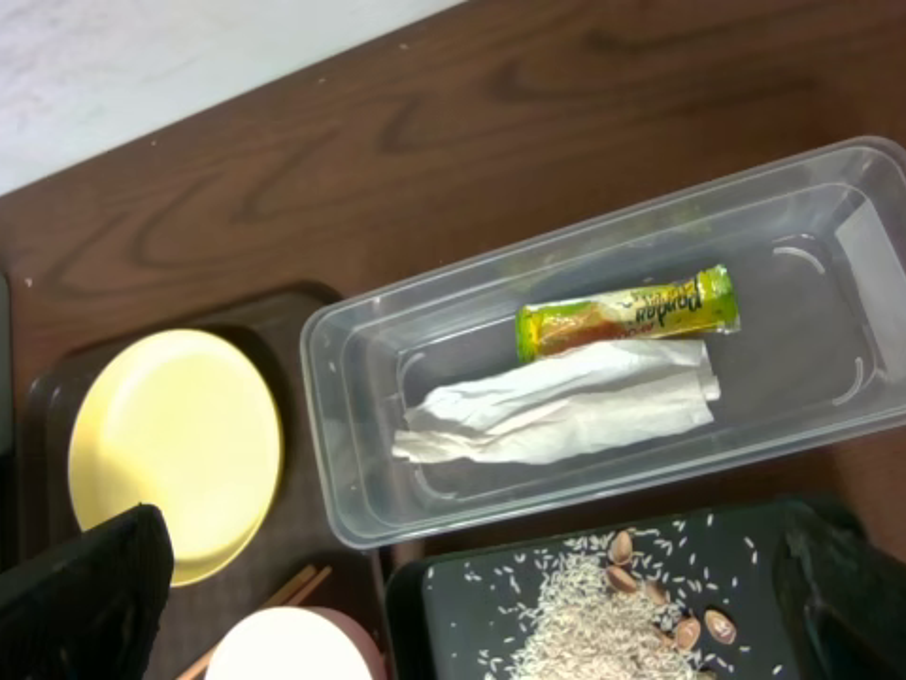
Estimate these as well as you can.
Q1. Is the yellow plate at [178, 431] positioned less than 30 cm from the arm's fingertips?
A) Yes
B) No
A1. B) No

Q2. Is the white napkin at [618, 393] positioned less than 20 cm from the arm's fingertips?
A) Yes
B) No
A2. B) No

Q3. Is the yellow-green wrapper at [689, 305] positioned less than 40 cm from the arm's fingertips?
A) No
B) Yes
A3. B) Yes

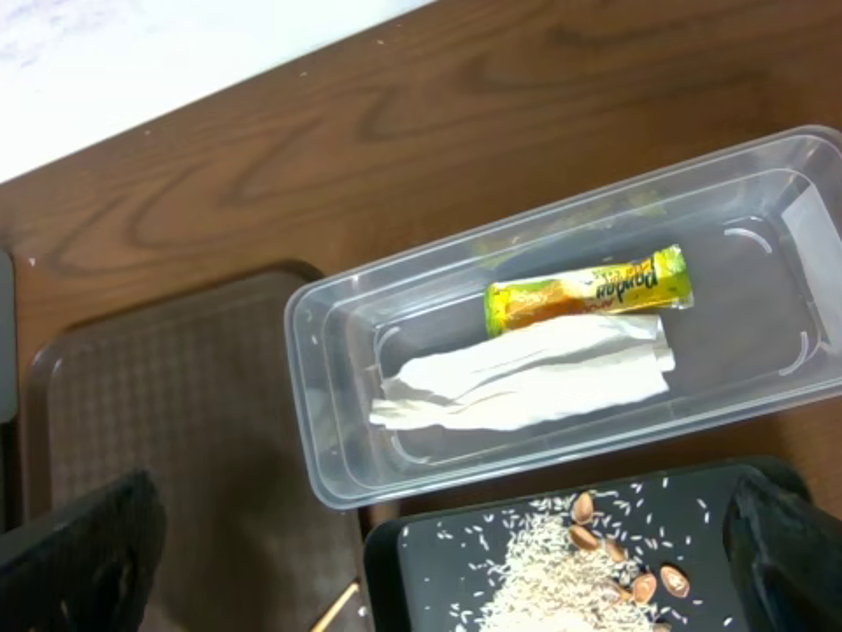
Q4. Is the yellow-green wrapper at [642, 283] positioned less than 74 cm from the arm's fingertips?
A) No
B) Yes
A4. B) Yes

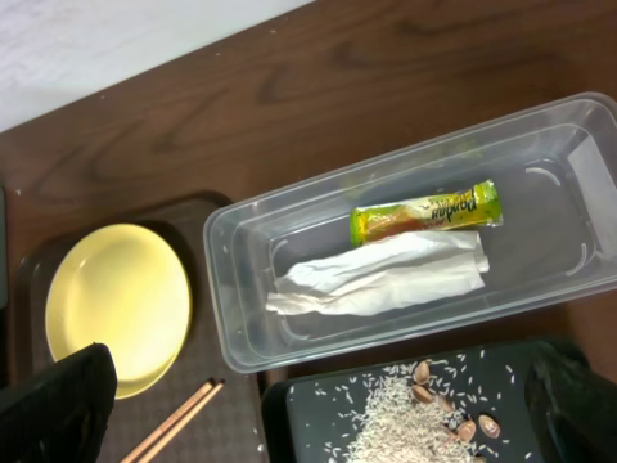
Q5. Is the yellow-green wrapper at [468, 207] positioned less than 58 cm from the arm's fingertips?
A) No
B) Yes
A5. B) Yes

